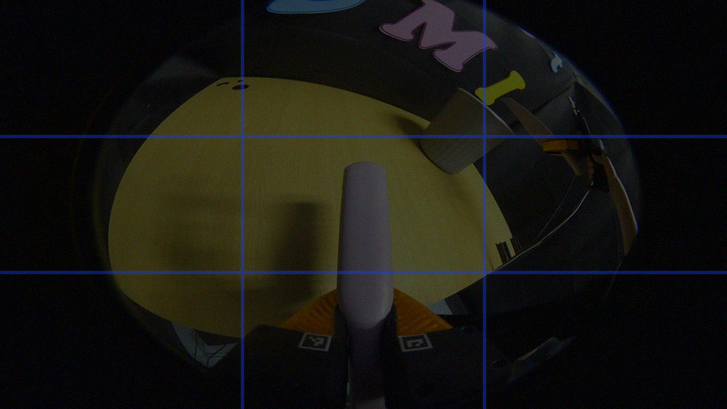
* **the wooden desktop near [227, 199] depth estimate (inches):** 7.4
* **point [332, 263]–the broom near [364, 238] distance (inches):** 4.7
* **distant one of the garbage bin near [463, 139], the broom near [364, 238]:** garbage bin
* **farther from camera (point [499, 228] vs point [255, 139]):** point [499, 228]
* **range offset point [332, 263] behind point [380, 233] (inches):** 3.8
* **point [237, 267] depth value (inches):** 6.2
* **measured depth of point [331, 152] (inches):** 12.4
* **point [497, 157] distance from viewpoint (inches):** 25.8
